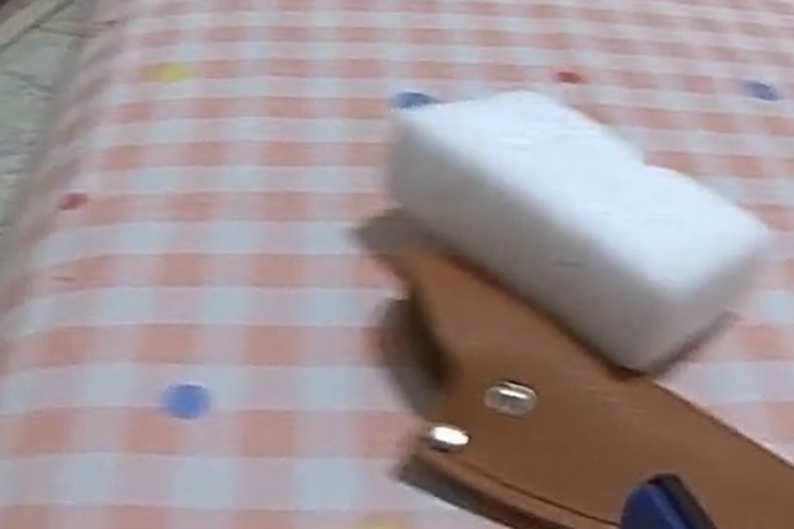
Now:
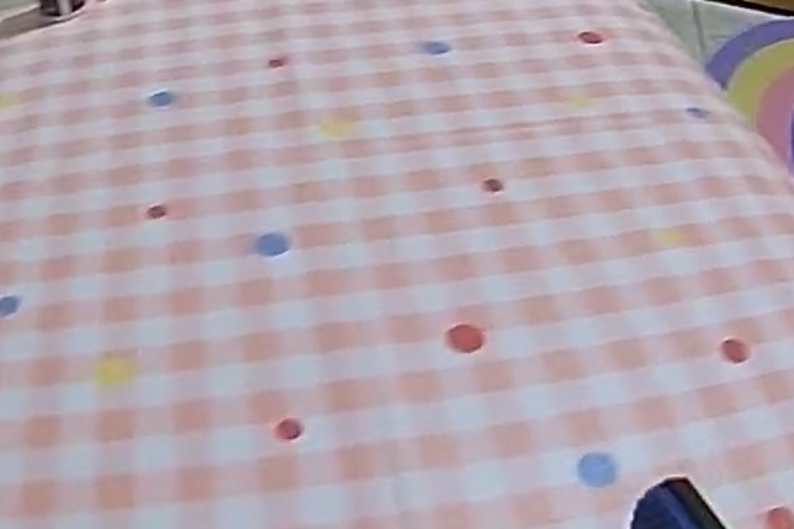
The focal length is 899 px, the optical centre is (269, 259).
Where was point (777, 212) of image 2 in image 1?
out of view
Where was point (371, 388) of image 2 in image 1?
out of view
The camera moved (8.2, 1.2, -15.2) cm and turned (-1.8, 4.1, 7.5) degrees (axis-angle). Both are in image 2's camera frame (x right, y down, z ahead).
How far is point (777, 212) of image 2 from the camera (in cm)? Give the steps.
Same point in image 1: out of view, so can't triangulate
Estimated depth: about 39.3 cm
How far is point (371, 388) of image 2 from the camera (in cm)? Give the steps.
Same point in image 1: out of view, so can't triangulate
Estimated depth: about 33.8 cm
